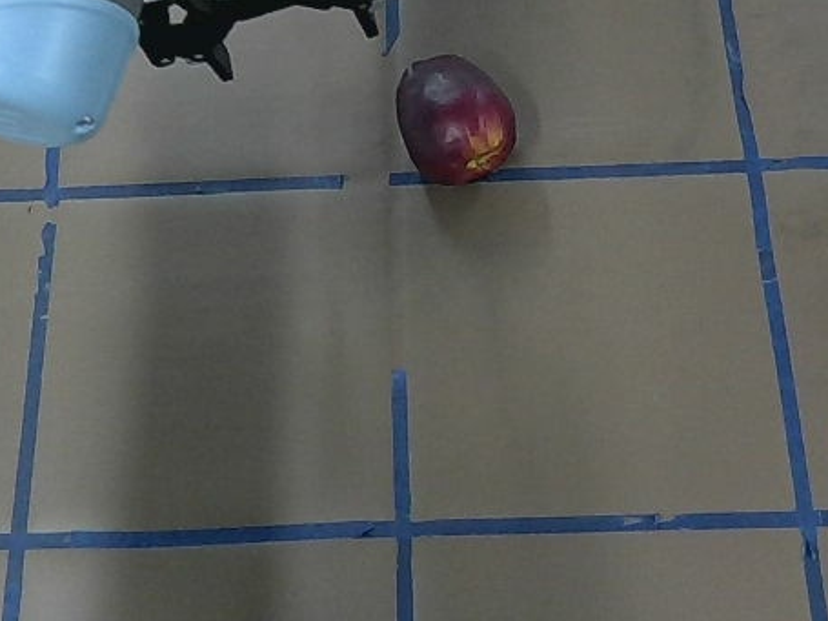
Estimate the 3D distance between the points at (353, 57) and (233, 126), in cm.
10.1
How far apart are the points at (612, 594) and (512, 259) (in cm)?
22.4
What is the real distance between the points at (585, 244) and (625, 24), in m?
0.177
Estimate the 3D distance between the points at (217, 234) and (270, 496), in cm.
18.4
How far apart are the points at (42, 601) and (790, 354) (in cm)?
49.5
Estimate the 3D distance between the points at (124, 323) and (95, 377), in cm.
4.1
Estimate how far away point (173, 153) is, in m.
0.903
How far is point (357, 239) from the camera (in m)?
0.868
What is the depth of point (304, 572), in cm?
77.5
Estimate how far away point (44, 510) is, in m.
0.803
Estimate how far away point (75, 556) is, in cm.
79.2
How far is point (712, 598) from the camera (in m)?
0.761
